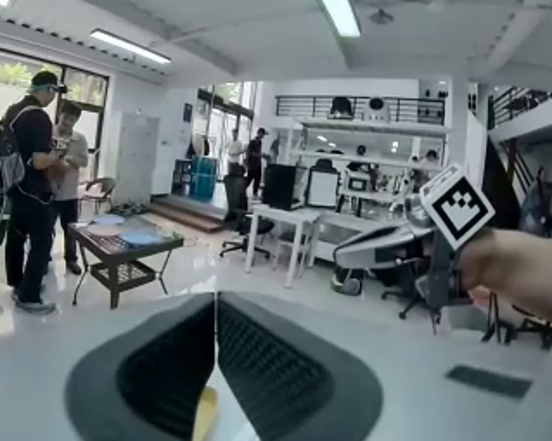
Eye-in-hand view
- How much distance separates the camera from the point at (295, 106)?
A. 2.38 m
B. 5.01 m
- B
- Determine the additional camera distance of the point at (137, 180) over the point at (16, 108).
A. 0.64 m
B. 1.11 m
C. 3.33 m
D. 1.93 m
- C
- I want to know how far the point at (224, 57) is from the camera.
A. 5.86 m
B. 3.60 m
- B
